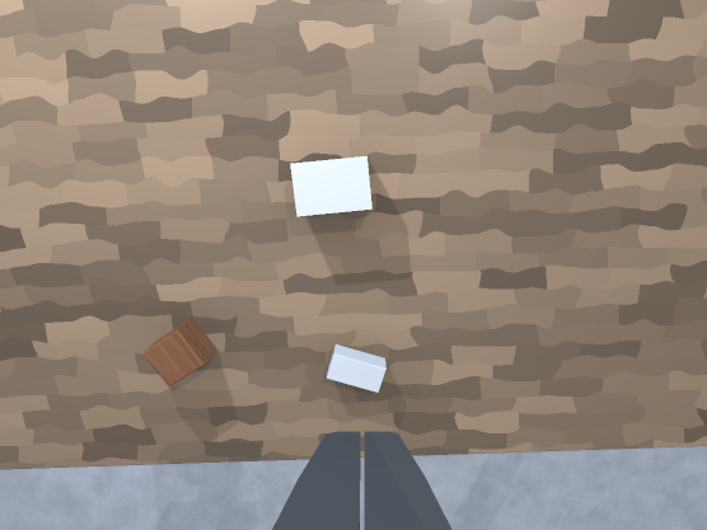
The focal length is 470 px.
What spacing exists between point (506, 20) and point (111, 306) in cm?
41.6

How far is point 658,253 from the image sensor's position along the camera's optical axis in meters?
0.407

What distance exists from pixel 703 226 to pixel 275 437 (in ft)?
1.417

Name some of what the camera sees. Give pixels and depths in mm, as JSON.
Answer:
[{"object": "cube", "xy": [181, 352], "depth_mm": 397}, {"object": "block", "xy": [331, 186], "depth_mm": 363}]

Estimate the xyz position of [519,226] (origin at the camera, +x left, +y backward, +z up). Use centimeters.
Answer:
(-14.5, -40.5, 3.3)

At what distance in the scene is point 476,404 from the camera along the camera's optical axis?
441 millimetres

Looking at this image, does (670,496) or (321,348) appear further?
(670,496)

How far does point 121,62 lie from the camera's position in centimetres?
38.5

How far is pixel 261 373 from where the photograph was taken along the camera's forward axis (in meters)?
0.439

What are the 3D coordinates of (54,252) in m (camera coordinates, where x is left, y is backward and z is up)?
(0.260, -0.419, 0.011)

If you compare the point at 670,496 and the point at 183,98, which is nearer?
the point at 183,98

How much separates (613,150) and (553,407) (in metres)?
0.239

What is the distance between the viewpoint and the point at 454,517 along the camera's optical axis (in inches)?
53.32

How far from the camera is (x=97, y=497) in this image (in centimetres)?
136.3

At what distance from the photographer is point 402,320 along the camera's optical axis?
16.74 inches

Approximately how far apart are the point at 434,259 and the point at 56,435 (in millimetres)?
388

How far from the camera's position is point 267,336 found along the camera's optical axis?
43.1 centimetres

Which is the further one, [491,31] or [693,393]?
[693,393]
